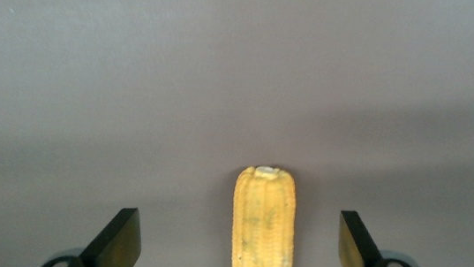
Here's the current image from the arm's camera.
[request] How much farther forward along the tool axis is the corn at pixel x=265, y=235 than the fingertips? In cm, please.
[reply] 8.9 cm
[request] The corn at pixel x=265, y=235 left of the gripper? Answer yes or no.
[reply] no
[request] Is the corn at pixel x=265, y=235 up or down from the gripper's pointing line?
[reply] down
